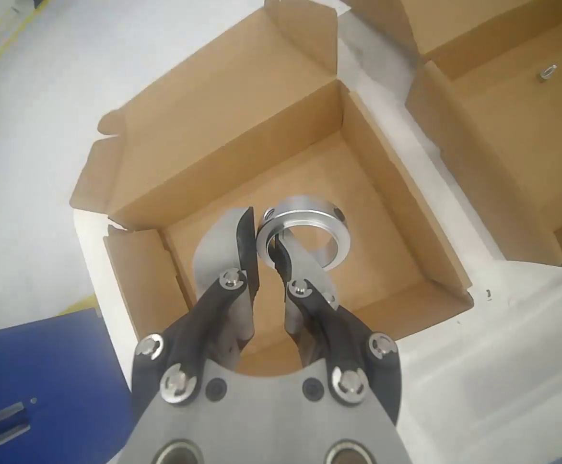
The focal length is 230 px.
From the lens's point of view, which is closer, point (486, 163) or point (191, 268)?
point (486, 163)

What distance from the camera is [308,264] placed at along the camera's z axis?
10.6 cm

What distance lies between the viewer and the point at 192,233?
1.036 feet

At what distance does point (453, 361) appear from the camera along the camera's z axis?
247 mm

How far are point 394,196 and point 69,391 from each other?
124.2cm

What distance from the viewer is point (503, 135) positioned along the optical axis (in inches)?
9.74

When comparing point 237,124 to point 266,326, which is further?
point 266,326

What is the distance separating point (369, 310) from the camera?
0.253 meters

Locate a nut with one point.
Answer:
(546,72)

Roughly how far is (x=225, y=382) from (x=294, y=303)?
0.037m

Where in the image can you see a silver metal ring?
(307,233)

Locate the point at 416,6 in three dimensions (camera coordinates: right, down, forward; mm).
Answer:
(141, -231, 220)

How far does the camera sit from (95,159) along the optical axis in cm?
33.1

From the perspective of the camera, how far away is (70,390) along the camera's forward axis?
30.73 inches

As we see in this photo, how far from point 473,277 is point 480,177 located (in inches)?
4.24

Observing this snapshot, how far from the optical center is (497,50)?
0.797ft

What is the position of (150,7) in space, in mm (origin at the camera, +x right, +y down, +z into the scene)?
(-815, -1409, 1286)

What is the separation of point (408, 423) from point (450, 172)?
286mm

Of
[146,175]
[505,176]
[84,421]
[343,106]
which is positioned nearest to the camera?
[505,176]
